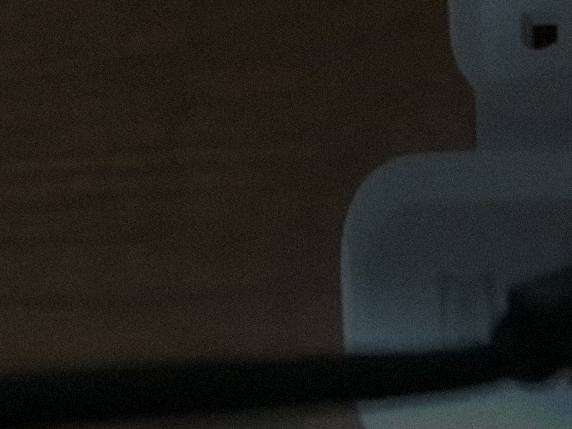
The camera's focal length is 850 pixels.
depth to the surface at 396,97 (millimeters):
187
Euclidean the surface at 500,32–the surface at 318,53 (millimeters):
59
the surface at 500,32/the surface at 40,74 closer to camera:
surface at 500,32
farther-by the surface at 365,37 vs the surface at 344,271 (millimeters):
53
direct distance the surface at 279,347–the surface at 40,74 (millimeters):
100
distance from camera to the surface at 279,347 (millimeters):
207
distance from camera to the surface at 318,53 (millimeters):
196
